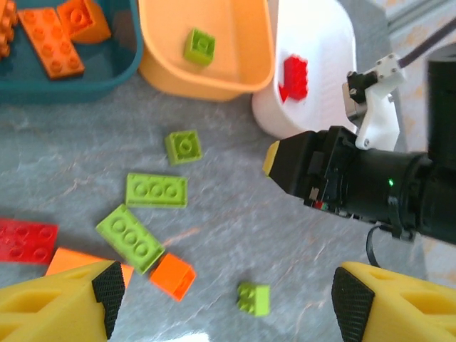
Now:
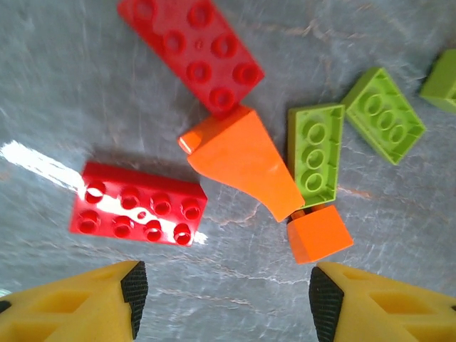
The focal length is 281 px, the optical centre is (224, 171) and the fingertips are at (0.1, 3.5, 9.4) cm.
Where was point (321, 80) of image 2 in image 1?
[105, 199]
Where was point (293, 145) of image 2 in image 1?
[112, 241]
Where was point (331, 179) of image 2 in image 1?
[153, 241]
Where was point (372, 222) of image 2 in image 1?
[214, 241]
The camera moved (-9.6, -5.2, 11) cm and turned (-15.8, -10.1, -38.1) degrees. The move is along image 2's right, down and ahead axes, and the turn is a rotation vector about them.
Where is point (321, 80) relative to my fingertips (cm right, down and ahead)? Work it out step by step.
In image 1: (105, 199)
Lens distortion: small
Corrected for the turn = (105, 199) rotated by (15.8, 10.1, 38.1) degrees = (186, 63)
Parallax in x = 186 - 321 = -135 px
Pixels from centre = 186 - 224 = -38 px
Depth = (focal length * move right - pixels from centre * move ahead) / parallax = (281 * (-9.6) - (-38) * 11) / (-135) = (-2697.6 - (-418)) / (-135) = -2279.6 / (-135) = 16.9 cm
Right of the camera = (x - centre x) * depth / focal length = (321 - 224) * 16.9 / 281 = 5.8 cm
Down from the camera = (y - centre y) * depth / focal length = (80 - 171) * 16.9 / 281 = -5.5 cm
Offset = (right, down, depth) - fingertips = (5.8, -5.5, 16.9) - (0.1, 3.5, 9.4) = (5.7, -9.0, 7.5) cm
Between the fingers? no
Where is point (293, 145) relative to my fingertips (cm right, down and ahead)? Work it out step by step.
In image 1: (112, 241)
Lens distortion: small
Corrected for the turn = (112, 241) rotated by (15.8, 10.1, 38.1) degrees = (169, 102)
Parallax in x = 169 - 293 = -124 px
Pixels from centre = 169 - 224 = -55 px
Depth = (focal length * move right - pixels from centre * move ahead) / parallax = (281 * (-9.6) - (-55) * 11) / (-124) = (-2697.6 - (-605)) / (-124) = -2092.6 / (-124) = 16.9 cm
Right of the camera = (x - centre x) * depth / focal length = (293 - 224) * 16.9 / 281 = 4.1 cm
Down from the camera = (y - centre y) * depth / focal length = (145 - 171) * 16.9 / 281 = -1.6 cm
Offset = (right, down, depth) - fingertips = (4.1, -1.6, 16.9) - (0.1, 3.5, 9.4) = (4.0, -5.1, 7.5) cm
Between the fingers? no
